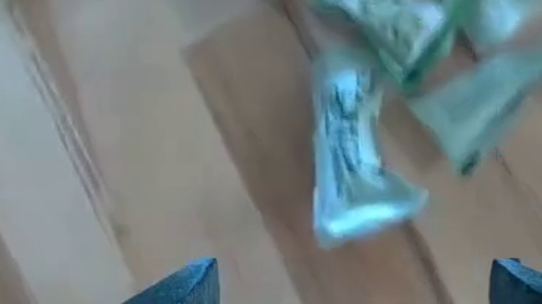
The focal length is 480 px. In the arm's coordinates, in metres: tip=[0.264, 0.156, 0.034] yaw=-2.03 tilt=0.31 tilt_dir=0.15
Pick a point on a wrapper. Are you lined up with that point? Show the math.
Wrapper: pixel (364, 199)
Spot straight below the gripper: (375, 238)
Gap right in the picture ~ -0.002 m
Gap up in the picture ~ 0.013 m
Picture right, in the arm's axes = (cos(yaw), sin(yaw)) = (cos(-2.03), sin(-2.03)) = (-0.443, -0.896)
Picture up, in the arm's axes = (-sin(yaw), cos(yaw)) = (0.896, -0.443)
Move = gap right * picture right + gap up * picture up = -0.002 * (-0.443, -0.896) + 0.013 * (0.896, -0.443) = (0.013, -0.004) m
Goal = tip + move = (0.264, 0.156) + (0.013, -0.004) = (0.277, 0.152) m
Length of the move = sqrt(0.013**2 + (-0.004)**2) = 0.014 m
Lined up (within 0.02 m)? 0.014 < 0.02, so yes
